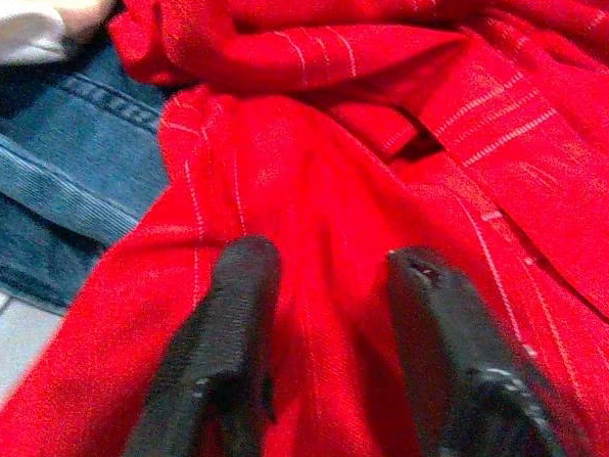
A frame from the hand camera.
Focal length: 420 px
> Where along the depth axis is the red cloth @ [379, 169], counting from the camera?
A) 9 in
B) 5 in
B) 5 in
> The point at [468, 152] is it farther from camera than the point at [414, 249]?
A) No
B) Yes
B) Yes
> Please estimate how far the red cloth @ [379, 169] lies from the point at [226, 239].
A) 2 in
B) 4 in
A) 2 in
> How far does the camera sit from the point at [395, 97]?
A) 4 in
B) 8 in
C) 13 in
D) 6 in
D) 6 in
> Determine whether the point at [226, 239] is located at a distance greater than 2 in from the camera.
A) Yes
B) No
A) Yes
